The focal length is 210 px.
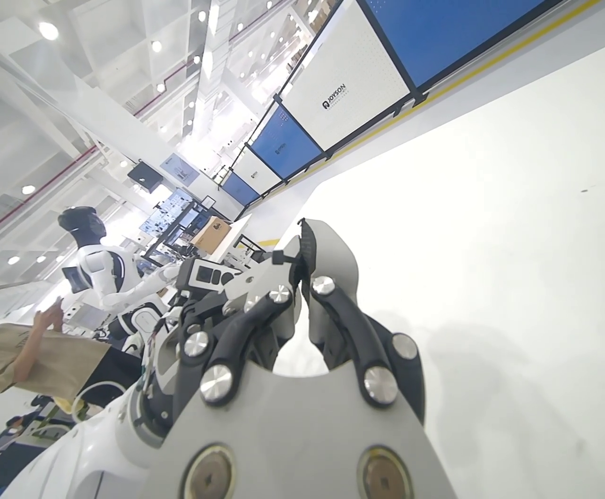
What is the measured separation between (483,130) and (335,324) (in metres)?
0.37

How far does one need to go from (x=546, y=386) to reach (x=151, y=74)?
5350 mm

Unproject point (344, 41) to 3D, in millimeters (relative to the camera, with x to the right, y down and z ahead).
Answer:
(233, -1627, 1772)

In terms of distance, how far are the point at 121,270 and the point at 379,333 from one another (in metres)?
1.53

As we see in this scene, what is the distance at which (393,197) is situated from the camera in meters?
0.35

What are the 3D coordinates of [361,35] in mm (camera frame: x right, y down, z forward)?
(360, -1603, 1697)

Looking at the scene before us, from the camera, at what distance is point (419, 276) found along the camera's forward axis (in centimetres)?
23.5

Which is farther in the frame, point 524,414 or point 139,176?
point 139,176

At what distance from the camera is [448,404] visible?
0.15 meters

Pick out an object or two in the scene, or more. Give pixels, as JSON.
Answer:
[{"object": "black zip tie", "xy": [283, 258]}]

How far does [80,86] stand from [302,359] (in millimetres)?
4354

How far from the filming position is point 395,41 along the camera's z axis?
162.7 centimetres

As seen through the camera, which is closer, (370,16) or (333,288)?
(333,288)

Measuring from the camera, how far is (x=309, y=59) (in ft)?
6.56

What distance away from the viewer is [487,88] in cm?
133.8

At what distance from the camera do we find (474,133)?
308 mm

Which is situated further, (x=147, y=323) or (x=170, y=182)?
(x=170, y=182)

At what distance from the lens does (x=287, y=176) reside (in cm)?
347.3
